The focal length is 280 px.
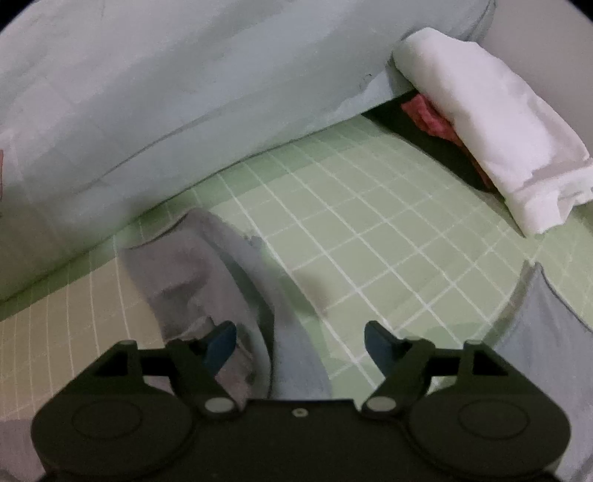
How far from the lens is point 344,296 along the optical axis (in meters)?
0.22

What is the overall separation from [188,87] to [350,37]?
0.19 metres

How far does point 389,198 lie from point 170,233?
0.24 meters

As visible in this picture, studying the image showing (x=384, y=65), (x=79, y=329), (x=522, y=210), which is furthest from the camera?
(x=384, y=65)

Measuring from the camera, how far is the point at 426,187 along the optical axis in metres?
0.30

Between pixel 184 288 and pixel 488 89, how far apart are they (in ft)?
1.47

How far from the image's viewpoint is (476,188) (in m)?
0.30

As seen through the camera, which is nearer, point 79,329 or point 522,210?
point 79,329

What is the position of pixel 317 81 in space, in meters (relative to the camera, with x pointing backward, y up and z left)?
(-0.271, 0.202, -0.016)

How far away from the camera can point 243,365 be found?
0.585ft

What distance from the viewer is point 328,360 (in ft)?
0.61

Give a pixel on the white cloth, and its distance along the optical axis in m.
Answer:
(493, 122), 0.257 m

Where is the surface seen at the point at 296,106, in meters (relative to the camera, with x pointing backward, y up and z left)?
(-0.292, 0.176, 0.009)

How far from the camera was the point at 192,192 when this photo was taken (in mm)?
313

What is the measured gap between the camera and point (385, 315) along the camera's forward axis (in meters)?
0.20

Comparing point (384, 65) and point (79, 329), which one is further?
point (384, 65)

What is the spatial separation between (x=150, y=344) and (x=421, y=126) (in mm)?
414

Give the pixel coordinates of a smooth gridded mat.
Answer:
(371, 229)

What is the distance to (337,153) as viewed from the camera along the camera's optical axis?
0.35 metres
